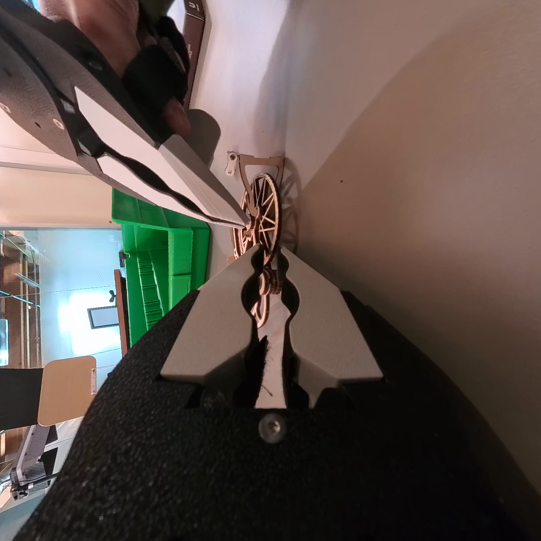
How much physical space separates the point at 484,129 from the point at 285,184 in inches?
3.93

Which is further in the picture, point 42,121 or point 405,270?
point 42,121

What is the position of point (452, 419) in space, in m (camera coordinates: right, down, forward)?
(0.044, 0.036, 0.055)

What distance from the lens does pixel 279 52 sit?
5.63 inches

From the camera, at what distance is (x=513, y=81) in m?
0.060

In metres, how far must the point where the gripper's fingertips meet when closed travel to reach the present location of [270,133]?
0.081

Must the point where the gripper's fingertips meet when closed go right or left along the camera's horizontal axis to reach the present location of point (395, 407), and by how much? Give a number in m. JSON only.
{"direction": "right", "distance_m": 0.031}

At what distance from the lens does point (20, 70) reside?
0.337 ft

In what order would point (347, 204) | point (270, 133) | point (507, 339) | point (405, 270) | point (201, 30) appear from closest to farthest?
point (507, 339)
point (405, 270)
point (347, 204)
point (270, 133)
point (201, 30)

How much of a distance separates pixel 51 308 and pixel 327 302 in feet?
13.793

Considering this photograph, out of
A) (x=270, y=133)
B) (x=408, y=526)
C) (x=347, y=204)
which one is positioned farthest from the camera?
(x=270, y=133)

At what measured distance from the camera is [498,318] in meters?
0.067

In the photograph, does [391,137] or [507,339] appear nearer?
[507,339]

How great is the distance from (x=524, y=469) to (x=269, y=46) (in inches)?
9.27

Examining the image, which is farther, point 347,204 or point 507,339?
point 347,204

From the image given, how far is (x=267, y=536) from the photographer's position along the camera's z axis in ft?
0.121

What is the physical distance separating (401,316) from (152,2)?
0.671 feet

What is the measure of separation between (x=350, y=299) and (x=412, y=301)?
23 millimetres

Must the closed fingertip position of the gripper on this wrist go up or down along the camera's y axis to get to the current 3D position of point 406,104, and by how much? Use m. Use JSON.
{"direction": "up", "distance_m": 0.046}

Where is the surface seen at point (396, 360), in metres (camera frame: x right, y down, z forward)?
(0.038, 0.027, 0.068)

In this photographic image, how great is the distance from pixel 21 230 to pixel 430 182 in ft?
15.305

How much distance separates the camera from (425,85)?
7.8 cm

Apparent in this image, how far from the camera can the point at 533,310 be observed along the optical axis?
0.061 metres

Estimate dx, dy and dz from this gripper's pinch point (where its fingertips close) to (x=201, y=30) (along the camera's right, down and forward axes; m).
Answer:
(-0.076, -0.250, 0.098)

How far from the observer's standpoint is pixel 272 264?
16.6cm

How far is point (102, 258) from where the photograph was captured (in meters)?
3.472

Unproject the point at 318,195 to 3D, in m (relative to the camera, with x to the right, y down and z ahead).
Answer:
(0.027, -0.041, 0.124)
